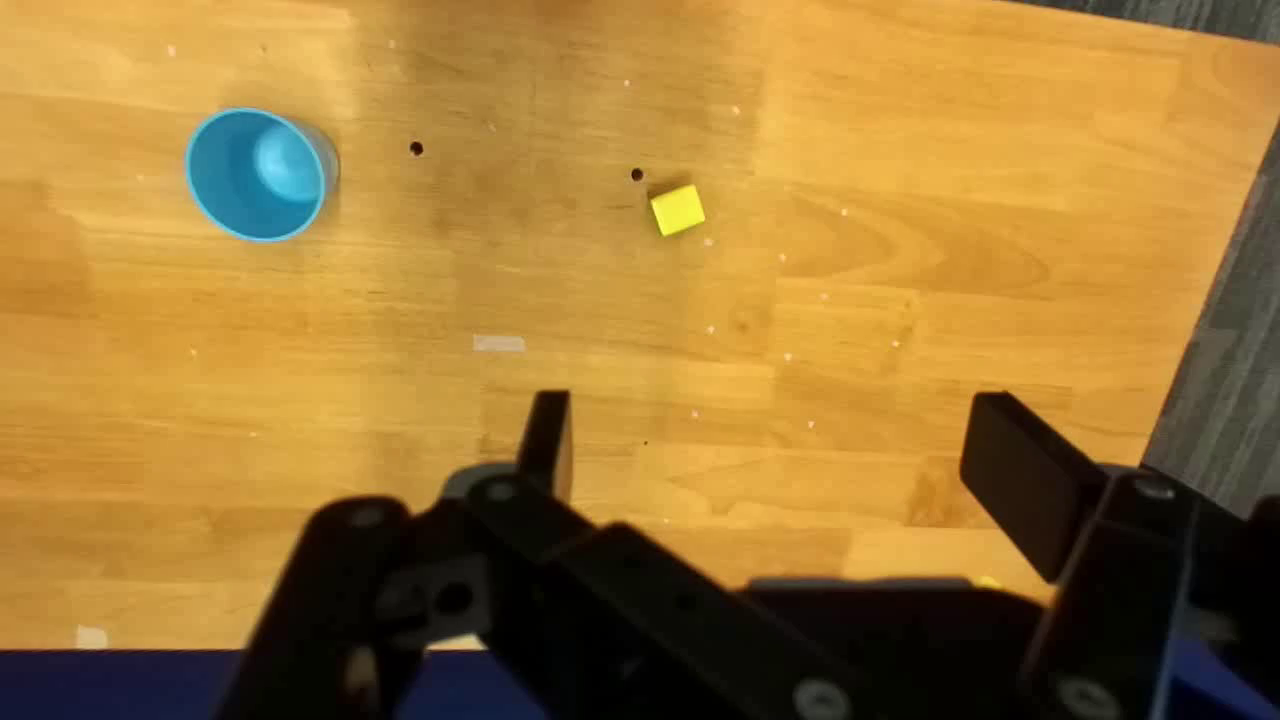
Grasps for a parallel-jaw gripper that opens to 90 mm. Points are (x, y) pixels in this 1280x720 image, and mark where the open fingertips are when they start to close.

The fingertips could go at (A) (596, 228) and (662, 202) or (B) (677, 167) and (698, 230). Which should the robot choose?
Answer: B

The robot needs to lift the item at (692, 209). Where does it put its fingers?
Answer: [[639, 217], [706, 193]]

